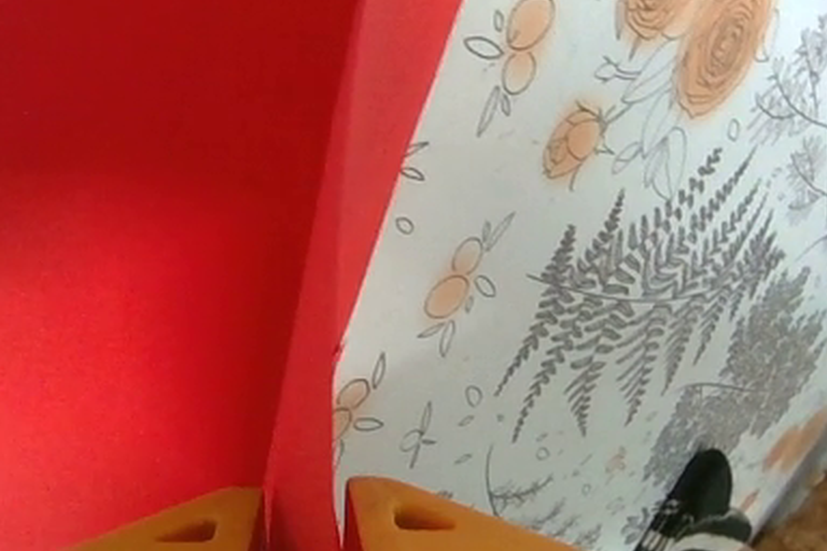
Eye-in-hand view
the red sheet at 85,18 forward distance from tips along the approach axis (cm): 3.3
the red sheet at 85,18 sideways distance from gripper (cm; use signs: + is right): -2.7
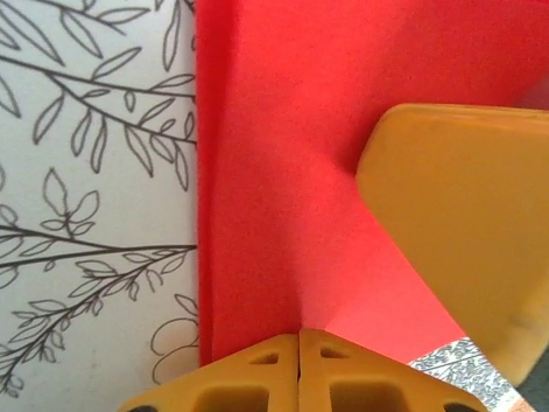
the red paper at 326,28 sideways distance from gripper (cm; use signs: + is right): 0.4
